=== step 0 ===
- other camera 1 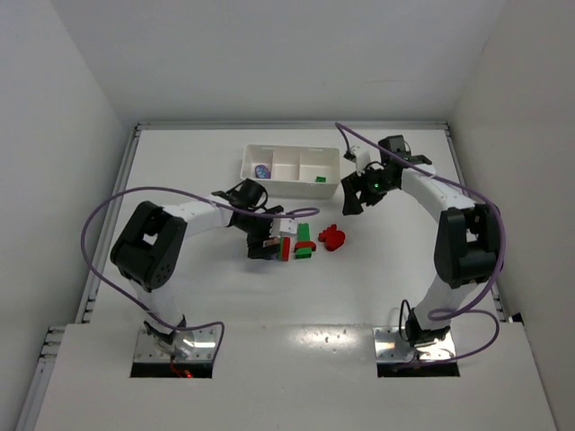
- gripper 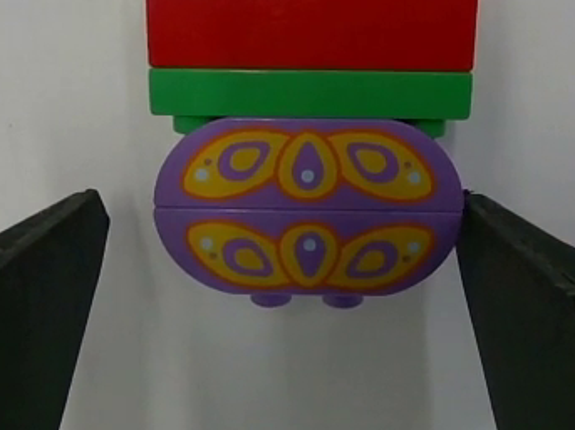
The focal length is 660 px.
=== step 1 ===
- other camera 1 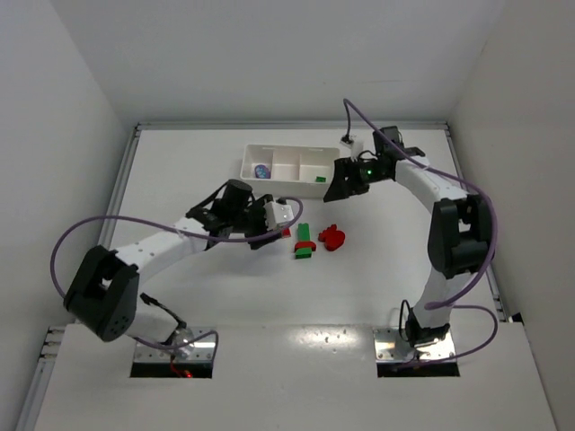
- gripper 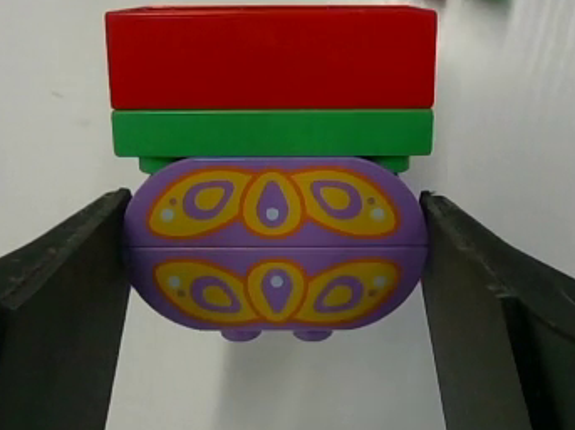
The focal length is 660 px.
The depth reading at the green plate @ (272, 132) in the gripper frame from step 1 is 12.8 centimetres.
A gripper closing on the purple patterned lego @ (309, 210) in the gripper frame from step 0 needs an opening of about 3.5 centimetres.
